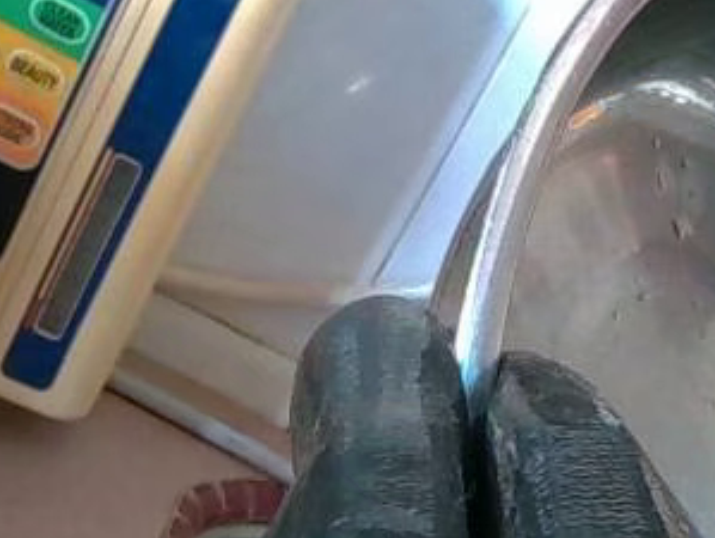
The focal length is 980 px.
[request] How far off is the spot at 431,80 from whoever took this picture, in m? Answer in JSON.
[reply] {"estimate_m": 0.493}
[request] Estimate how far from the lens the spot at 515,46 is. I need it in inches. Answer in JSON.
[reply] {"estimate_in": 19.5}
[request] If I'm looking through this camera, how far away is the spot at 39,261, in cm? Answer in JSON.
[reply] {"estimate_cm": 32.6}
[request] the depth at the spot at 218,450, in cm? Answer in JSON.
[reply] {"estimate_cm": 45.1}
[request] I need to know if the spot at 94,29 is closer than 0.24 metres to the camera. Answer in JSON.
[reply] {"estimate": false}
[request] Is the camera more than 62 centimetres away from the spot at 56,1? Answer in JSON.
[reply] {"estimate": false}
